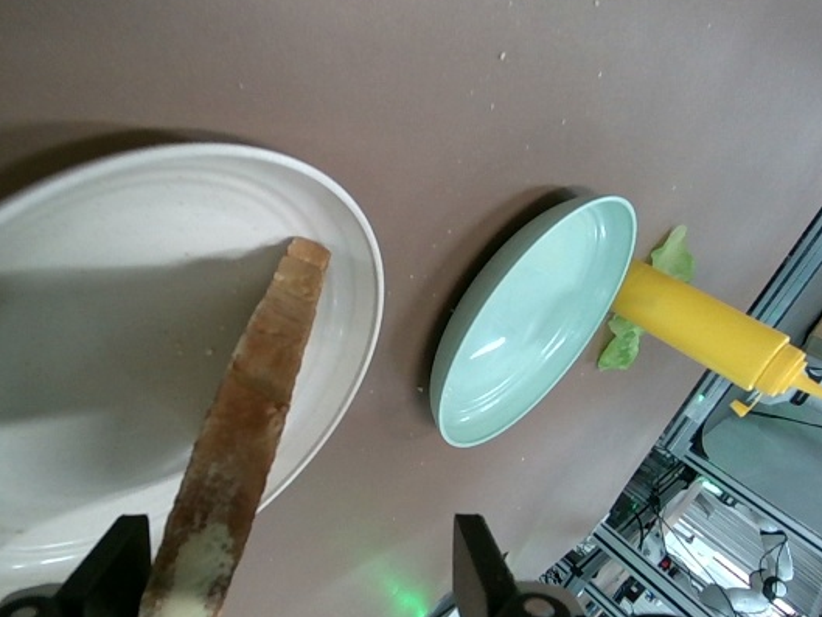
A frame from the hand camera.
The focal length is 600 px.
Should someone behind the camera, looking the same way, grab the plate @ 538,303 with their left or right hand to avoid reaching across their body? right
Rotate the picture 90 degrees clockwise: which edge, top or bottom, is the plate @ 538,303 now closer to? bottom
